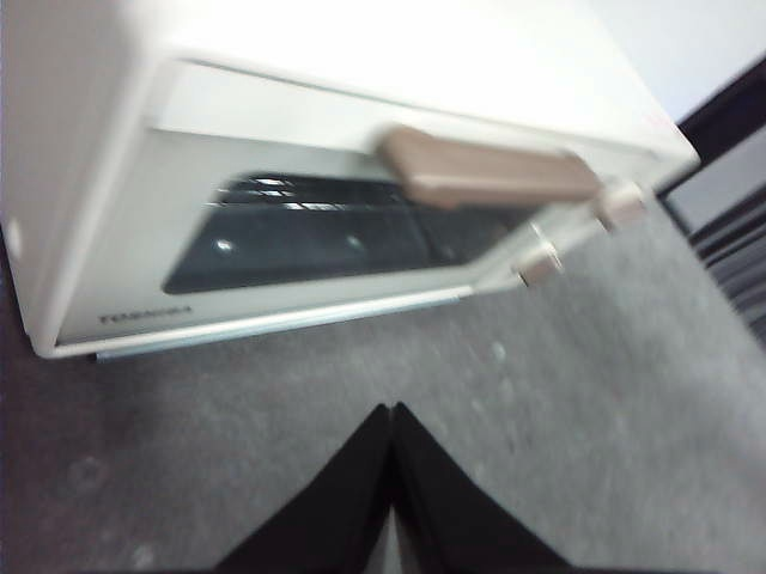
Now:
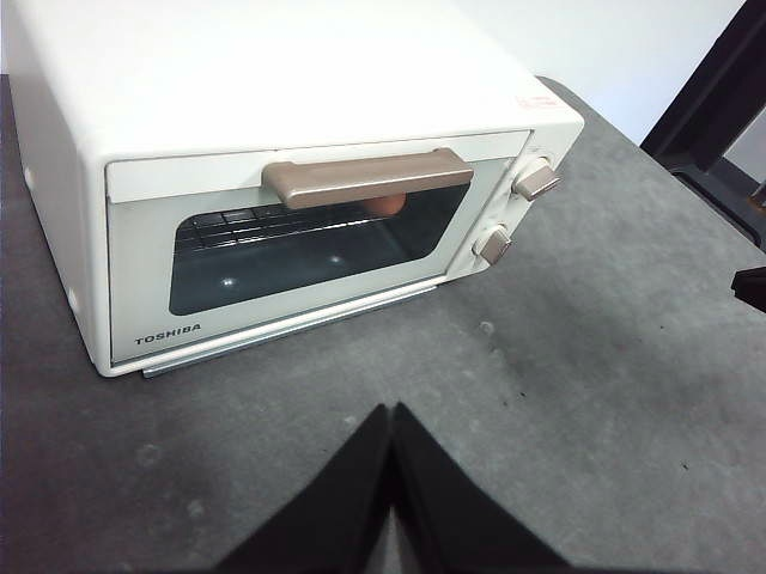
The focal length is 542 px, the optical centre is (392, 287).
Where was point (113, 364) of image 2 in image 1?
[59, 342]
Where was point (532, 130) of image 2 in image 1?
[651, 153]
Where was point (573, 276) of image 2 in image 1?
[580, 305]
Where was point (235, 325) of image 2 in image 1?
[233, 312]
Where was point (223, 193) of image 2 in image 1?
[307, 150]
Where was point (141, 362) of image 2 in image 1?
[97, 344]
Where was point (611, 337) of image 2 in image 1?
[610, 382]
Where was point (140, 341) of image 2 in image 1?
[106, 318]
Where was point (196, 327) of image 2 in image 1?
[185, 310]
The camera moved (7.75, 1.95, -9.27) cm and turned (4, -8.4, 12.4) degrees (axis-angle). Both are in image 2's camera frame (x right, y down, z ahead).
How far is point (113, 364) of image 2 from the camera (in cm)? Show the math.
Match in image 1: (59, 342)
Lens distortion: small
With the camera's turn undone = (59, 342) rotated by (-4, 8.4, -12.4) degrees = (178, 433)
Parallax in y = 433 − 364 = 69 px
Pixels from centre = 433 − 287 = 146 px
Depth = (focal length × move down − pixels from centre × move ahead) ÷ parallax = (542 × 1.95 − 146 × (-9.27)) ÷ 69 = (1056.9 − (-1353.42)) ÷ 69 = 2410.32 ÷ 69 = 34.9 cm
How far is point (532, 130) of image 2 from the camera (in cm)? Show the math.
Match in image 1: (651, 153)
Lens distortion: small
With the camera's turn undone = (651, 153) rotated by (-4, 8.4, -12.4) degrees = (715, 119)
Parallax in x = 715 − 532 = 183 px
Pixels from centre = 715 − 392 = 323 px
Depth = (focal length × move right − pixels from centre × move ahead) ÷ parallax = (542 × 7.75 − 323 × (-9.27)) ÷ 183 = (4200.5 − (-2994.21)) ÷ 183 = 7194.71 ÷ 183 = 39.3 cm
